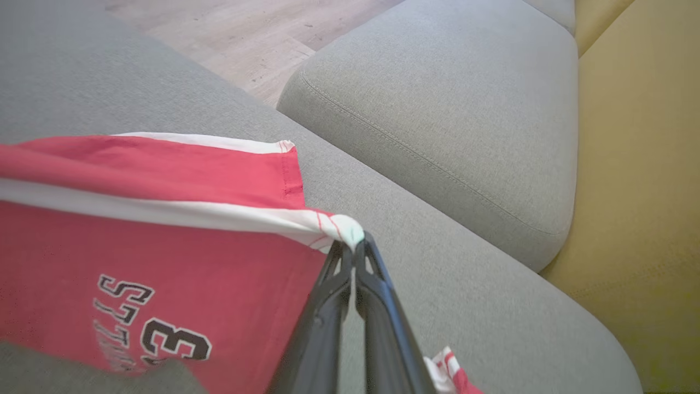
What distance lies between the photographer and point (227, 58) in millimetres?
977

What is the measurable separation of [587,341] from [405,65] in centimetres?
51.6

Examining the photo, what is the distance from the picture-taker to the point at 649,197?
365mm

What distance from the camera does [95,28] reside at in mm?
354

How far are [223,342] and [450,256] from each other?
23.9 centimetres

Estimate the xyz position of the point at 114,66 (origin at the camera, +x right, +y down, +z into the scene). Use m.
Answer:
(-0.290, -0.188, 0.317)

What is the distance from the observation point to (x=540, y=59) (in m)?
0.756

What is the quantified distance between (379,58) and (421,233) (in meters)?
0.385

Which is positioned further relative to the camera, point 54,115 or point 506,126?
point 506,126

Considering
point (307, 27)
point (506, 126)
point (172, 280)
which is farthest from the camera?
point (307, 27)

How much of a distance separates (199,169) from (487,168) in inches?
16.19

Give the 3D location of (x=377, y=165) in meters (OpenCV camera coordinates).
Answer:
(0.045, -0.091, 0.457)

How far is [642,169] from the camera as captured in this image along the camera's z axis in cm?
40.1

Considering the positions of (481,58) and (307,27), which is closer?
(481,58)

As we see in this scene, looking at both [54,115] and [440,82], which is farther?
[440,82]

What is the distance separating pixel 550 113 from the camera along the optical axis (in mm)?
598

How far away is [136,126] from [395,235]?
0.963 ft

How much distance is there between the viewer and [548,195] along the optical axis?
0.456m

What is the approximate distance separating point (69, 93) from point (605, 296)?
2.407 ft

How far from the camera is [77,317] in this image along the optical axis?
0.158 meters

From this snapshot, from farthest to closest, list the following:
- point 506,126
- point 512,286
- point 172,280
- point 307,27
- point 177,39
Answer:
point 307,27 > point 177,39 > point 506,126 > point 512,286 > point 172,280

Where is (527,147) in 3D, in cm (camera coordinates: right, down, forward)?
(32.9, -13.4, 49.5)

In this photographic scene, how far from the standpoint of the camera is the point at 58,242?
0.537 feet
